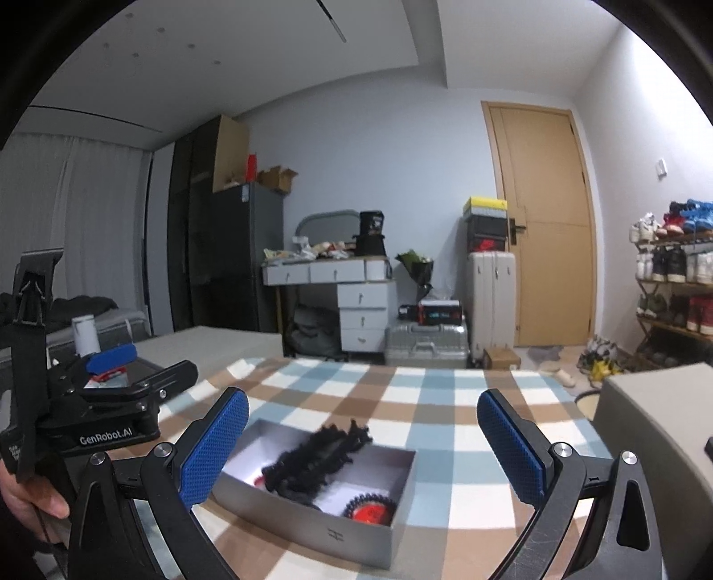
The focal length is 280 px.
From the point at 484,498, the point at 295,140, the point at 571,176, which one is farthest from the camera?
the point at 295,140

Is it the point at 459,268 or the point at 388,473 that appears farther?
the point at 459,268

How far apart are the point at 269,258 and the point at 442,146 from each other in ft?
5.55

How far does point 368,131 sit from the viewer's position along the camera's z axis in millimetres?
2042

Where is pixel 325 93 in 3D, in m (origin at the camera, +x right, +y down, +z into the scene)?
(-0.388, -2.131, 2.075)

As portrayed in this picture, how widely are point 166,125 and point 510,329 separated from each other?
3.70 metres

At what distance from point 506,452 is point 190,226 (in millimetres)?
2866

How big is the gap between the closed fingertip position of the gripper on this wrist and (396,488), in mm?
178

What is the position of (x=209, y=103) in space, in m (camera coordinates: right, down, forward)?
(-1.525, -2.037, 1.804)

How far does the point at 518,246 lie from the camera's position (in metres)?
1.89

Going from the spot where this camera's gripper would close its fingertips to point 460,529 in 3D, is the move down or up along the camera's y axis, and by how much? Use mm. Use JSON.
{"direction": "down", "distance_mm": 158}

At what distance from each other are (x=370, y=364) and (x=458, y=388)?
4.674ft

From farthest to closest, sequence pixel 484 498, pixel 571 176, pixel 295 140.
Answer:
pixel 295 140 > pixel 571 176 > pixel 484 498

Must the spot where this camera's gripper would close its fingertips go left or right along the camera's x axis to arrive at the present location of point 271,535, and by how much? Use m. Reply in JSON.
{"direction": "left", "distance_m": 0.084}

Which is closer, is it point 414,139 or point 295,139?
point 414,139

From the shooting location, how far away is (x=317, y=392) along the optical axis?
0.49m

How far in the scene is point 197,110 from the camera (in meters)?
1.85

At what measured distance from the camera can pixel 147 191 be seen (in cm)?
229.4

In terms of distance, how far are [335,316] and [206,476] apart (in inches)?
83.15

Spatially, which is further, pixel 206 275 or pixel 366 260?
pixel 206 275

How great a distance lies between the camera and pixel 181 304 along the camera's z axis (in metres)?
2.38

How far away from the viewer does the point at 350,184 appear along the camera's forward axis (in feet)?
7.08

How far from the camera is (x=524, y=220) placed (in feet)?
6.01

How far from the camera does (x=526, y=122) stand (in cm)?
165.1

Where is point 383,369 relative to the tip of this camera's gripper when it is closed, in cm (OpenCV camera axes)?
(4.1, 9.6, 47.3)

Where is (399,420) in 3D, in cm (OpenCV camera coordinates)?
(5.2, 16.5, 38.5)

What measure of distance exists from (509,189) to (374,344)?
1.61 meters
